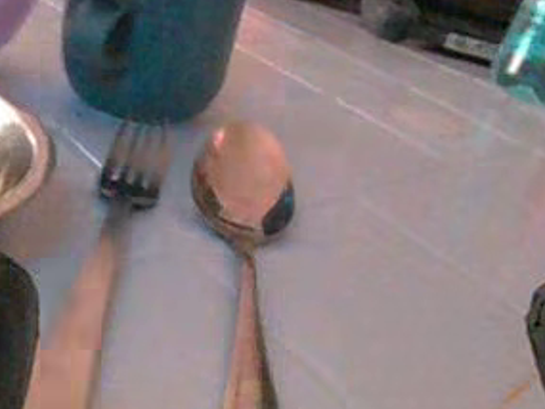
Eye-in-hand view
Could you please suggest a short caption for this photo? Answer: Cutlery beside a dark teal mug
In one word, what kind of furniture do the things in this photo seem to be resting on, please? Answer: Table
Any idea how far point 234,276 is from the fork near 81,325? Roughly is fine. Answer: 6 centimetres
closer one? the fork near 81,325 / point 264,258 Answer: the fork near 81,325
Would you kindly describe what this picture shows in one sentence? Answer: A metal fork and spoon lie side by side on a pale surface in front of a dark teal mug, with parts of other objects visible around the edges.
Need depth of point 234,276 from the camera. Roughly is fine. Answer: 23 centimetres
